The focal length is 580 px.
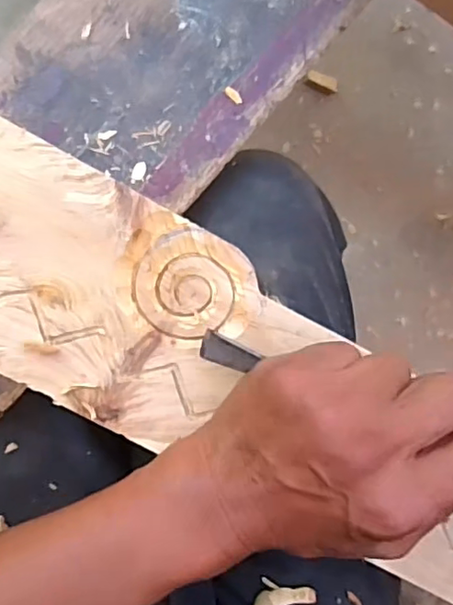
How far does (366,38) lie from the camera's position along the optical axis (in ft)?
2.97

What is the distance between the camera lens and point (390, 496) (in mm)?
243

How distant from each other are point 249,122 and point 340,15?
9.0 centimetres

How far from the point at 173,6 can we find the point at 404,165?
695 mm

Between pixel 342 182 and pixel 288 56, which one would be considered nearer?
pixel 288 56

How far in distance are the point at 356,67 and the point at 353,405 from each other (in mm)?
801

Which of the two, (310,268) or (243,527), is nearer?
(243,527)

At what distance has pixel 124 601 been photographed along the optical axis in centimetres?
28.3

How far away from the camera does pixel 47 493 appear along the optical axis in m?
0.41

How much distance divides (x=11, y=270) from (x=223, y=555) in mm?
174

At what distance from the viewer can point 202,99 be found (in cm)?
35.5

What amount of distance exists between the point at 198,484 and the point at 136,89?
0.23 metres

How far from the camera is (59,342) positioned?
0.30 m

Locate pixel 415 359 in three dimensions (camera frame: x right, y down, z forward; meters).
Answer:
(0.305, 0.090, 1.001)

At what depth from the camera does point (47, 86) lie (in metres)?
0.34

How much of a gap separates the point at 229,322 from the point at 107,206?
0.09 meters

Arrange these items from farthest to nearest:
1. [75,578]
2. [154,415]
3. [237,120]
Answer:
[237,120]
[154,415]
[75,578]

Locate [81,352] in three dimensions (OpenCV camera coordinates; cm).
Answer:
(-7.8, 2.6, 30.7)

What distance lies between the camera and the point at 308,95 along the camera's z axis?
90.8 centimetres

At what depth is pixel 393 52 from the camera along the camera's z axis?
926 millimetres

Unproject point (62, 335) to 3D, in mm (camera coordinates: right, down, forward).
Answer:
(-87, 17, 305)

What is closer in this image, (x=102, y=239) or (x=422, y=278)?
(x=102, y=239)

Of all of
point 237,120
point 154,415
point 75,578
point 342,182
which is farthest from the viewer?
point 342,182
